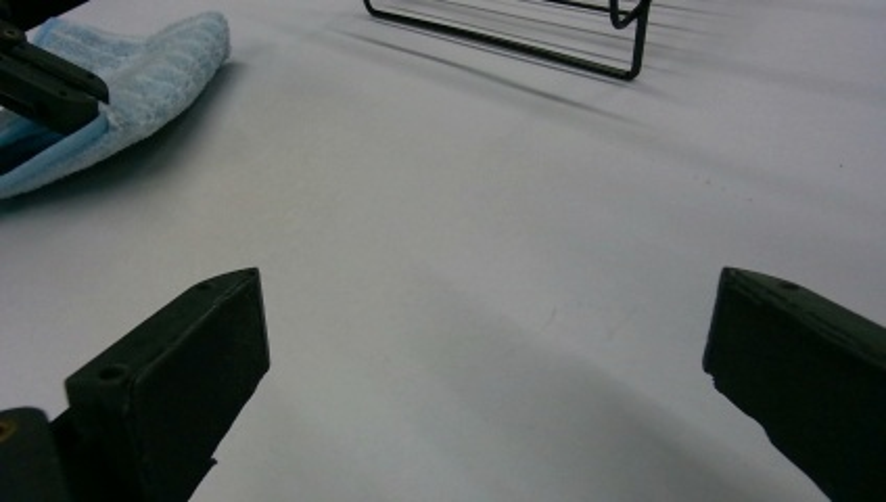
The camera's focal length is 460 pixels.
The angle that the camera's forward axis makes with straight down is 39 deg.
